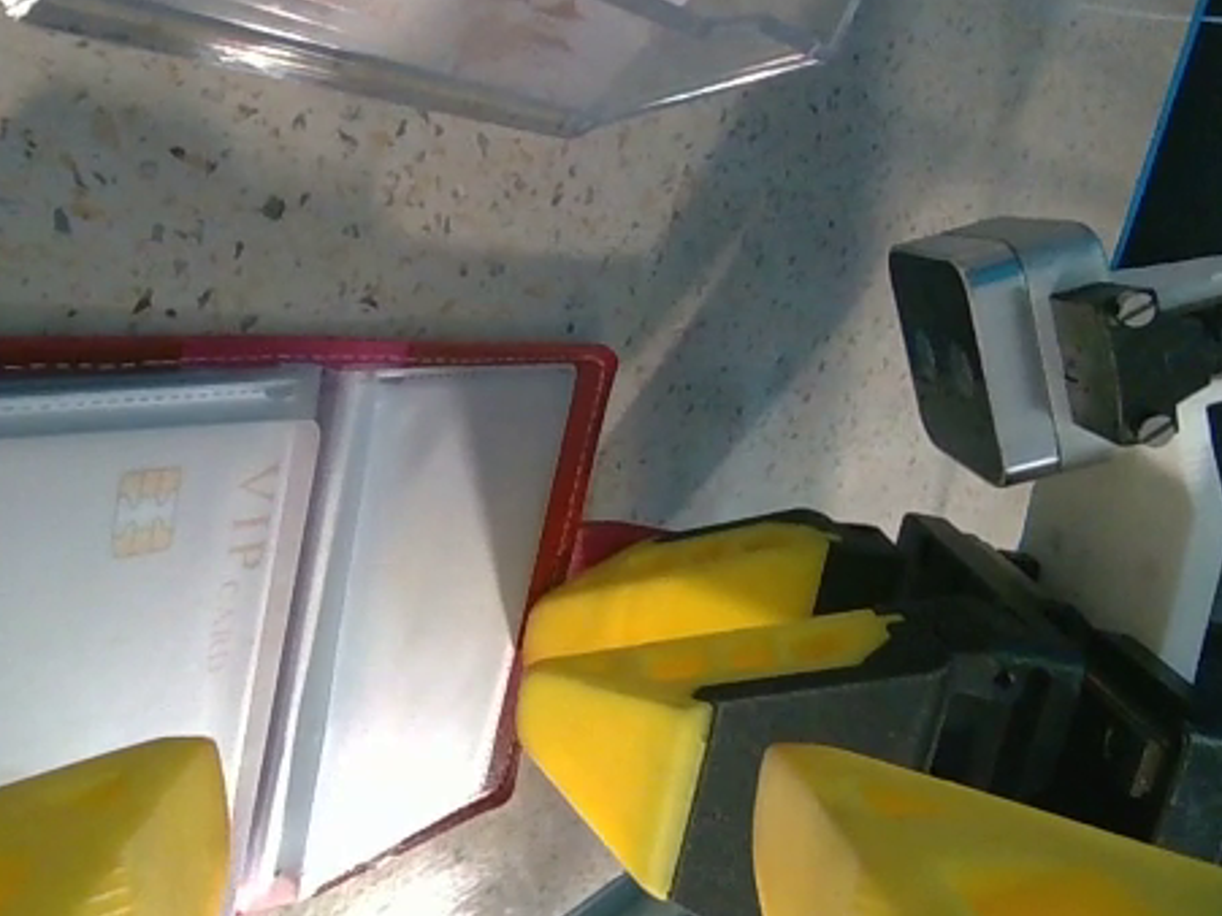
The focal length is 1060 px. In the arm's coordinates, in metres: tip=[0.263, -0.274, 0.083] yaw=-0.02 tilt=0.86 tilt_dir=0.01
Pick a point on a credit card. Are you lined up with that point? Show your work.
Credit card: pixel (109, 575)
Spot straight below the gripper: (122, 554)
Error right in the image ≈ -0.002 m
Error up in the image ≈ -0.002 m
Image right, in the arm's axes = (cos(yaw), sin(yaw)) = (cos(-0.02), sin(-0.02)) = (1.000, -0.020)
Image up, in the arm's axes = (-sin(yaw), cos(yaw)) = (0.020, 1.000)
Move = error right × image right + error up × image up = -0.002 × (1.000, -0.020) + (-0.002) × (0.020, 1.000) = (-0.002, -0.002) m
New position = tip + move = (0.263, -0.274) + (-0.002, -0.002) = (0.261, -0.276) m
Length of the move = √((-0.002)² + (-0.002)²) = 0.003 m
Lined up (within 0.02 m)? 0.003 < 0.02, so yes
